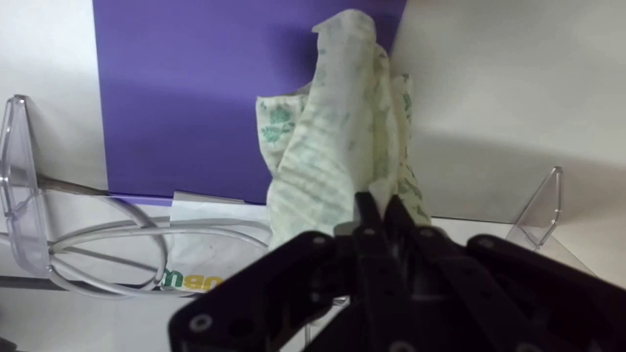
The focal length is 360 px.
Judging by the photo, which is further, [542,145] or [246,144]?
[542,145]

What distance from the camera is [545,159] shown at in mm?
474

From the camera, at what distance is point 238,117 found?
37.1cm

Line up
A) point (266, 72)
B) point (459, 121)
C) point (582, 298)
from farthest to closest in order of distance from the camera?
point (459, 121) → point (266, 72) → point (582, 298)

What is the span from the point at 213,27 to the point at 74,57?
0.124m

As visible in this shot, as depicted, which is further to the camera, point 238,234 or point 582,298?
point 238,234

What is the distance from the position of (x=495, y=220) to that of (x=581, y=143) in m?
0.148

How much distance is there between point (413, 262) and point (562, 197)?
450 millimetres

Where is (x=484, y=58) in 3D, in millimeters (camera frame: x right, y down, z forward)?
(180, -126, 380)

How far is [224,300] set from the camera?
3.60 inches

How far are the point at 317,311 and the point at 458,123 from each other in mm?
361

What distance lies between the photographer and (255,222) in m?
0.449

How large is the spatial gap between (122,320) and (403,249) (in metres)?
0.512

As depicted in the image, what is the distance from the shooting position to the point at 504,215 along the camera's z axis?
1.720 ft

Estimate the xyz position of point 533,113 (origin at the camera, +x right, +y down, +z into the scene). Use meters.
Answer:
(0.263, -0.077, 0.430)

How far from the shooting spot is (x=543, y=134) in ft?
1.478

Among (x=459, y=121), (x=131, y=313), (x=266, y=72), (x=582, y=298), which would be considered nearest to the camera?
(x=582, y=298)

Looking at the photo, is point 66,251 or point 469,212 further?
point 469,212

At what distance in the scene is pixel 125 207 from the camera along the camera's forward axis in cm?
40.7

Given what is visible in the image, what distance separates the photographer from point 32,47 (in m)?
0.305

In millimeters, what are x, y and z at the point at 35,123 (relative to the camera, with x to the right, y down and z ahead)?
(-264, -52, 341)

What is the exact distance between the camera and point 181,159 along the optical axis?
0.387 meters

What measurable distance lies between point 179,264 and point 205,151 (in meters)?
0.166
